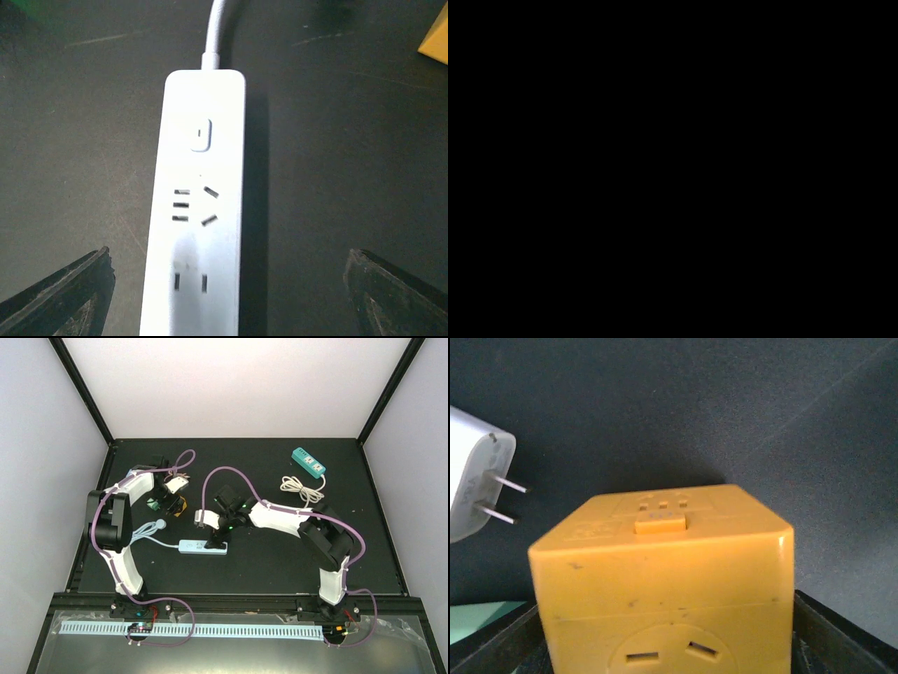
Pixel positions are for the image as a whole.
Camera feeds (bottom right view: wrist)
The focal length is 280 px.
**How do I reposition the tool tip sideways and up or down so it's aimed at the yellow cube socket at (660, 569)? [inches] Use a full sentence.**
Lining the jaws up with the yellow cube socket at (660, 569) requires a translation of 0.1 in left and 1.3 in up.

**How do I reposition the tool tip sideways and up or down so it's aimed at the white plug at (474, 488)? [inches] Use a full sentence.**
Lining the jaws up with the white plug at (474, 488) requires a translation of 2.7 in left and 1.5 in up.

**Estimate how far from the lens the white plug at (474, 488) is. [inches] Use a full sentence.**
Looking through the camera, the white plug at (474, 488) is about 3.6 in away.

